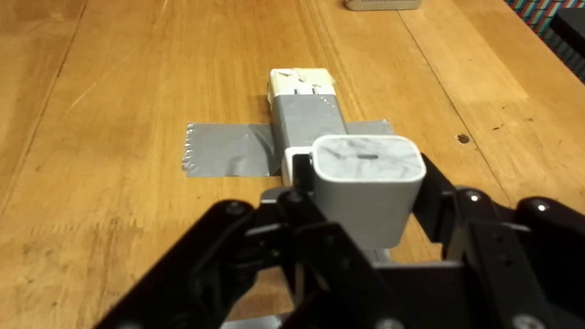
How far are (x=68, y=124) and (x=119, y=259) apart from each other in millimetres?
114

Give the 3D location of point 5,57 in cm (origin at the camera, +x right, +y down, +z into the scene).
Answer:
(-22.3, -8.4, 29.5)

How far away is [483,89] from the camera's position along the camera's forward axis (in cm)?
32.5

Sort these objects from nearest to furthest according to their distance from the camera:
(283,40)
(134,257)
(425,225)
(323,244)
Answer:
(323,244)
(425,225)
(134,257)
(283,40)

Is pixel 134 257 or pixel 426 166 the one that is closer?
pixel 426 166

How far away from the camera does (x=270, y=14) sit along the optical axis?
0.37 metres

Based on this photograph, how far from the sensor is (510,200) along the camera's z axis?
9.77 inches

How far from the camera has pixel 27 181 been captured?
0.741ft

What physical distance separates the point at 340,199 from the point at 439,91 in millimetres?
219

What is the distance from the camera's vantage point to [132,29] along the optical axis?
335 mm

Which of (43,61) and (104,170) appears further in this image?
(43,61)

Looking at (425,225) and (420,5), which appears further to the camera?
(420,5)

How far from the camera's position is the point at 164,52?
0.32 metres

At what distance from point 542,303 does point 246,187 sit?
0.601 ft

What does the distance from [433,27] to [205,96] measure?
0.25 m

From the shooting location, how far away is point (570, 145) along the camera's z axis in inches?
11.36

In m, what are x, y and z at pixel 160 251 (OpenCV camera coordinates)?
(-0.072, 0.047, 0.205)

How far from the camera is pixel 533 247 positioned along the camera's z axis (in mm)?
115

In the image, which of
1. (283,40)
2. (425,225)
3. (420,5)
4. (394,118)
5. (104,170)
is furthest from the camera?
(420,5)

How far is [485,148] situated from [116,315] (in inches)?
10.83

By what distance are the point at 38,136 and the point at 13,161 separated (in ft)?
0.07

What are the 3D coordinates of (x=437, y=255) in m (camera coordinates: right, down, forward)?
(0.086, 0.054, 0.218)

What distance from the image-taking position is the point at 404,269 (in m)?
0.09
